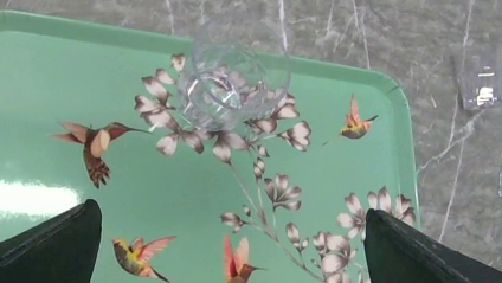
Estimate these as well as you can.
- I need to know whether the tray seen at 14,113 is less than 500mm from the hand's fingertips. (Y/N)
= Y.
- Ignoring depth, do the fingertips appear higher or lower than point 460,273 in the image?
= Higher.
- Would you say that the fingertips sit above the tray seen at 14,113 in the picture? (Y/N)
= N.
